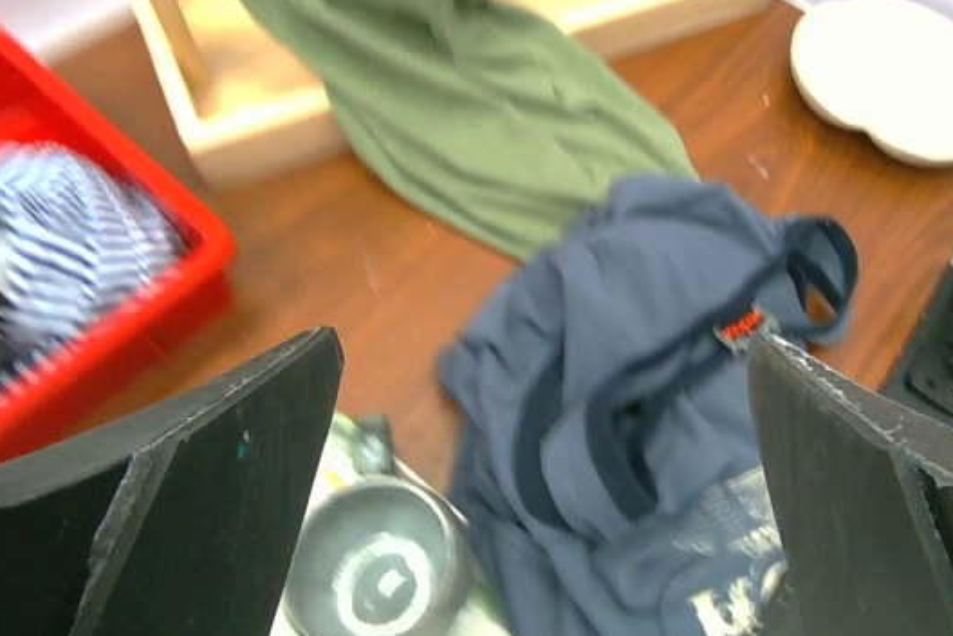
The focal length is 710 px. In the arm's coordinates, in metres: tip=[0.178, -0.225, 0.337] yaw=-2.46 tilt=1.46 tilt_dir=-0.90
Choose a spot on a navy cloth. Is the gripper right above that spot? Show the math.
Navy cloth: at (610, 492)
Where the gripper would land: (516, 580)
Gap right in the picture ≈ 0.045 m
Gap up in the picture ≈ 0.032 m
Picture right, in the arm's axes = (cos(yaw), sin(yaw)) = (cos(-2.46), sin(-2.46)) = (-0.777, -0.630)
Picture up, in the arm's axes = (-sin(yaw), cos(yaw)) = (0.630, -0.777)
Move = gap right × picture right + gap up × picture up = 0.045 × (-0.777, -0.630) + 0.032 × (0.630, -0.777) = (-0.015, -0.053) m
New position = tip + move = (0.178, -0.225) + (-0.015, -0.053) = (0.163, -0.278) m
Distance to move = √((-0.015)² + (-0.053)²) = 0.055 m
Lined up (within 0.02 m)? 0.055 ≥ 0.02, so no
